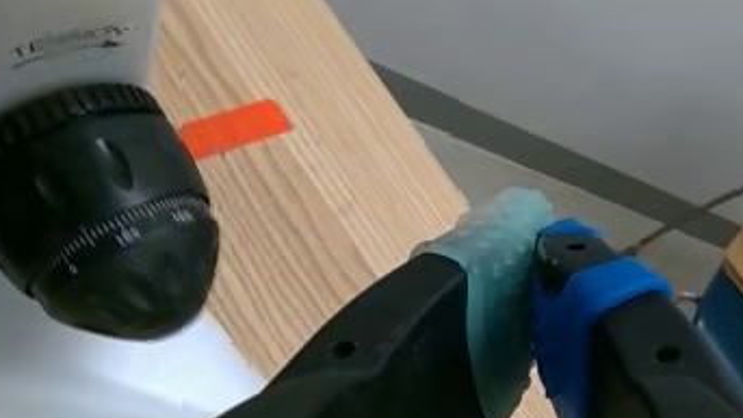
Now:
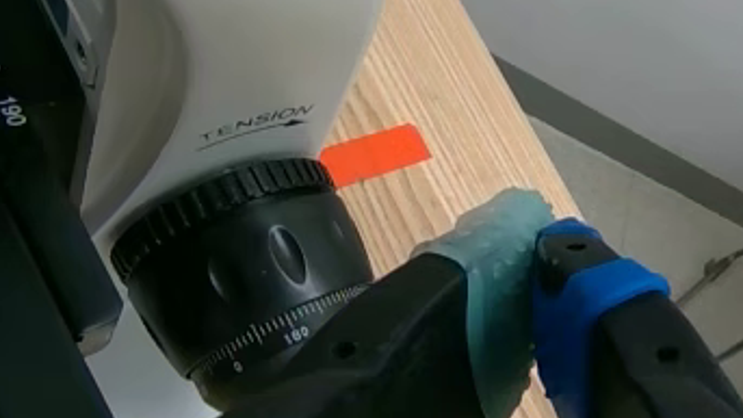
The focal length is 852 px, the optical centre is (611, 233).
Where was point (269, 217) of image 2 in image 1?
[93, 131]
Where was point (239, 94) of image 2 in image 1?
[45, 3]
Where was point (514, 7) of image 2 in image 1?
[394, 15]
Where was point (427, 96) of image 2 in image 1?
[285, 72]
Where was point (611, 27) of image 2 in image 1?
[493, 27]
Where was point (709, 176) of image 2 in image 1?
[606, 168]
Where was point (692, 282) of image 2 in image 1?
hidden
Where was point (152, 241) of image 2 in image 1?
out of view
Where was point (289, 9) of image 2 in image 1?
out of view
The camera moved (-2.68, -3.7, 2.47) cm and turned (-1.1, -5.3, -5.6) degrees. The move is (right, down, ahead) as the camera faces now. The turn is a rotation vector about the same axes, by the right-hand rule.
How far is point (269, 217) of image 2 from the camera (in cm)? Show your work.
In image 1: (93, 131)
Lens distortion: too large to triangulate
Depth by eye ≈ 19.4 cm
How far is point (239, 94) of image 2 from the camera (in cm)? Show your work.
In image 1: (45, 3)
Lens distortion: too large to triangulate
Depth by eye ≈ 16.6 cm
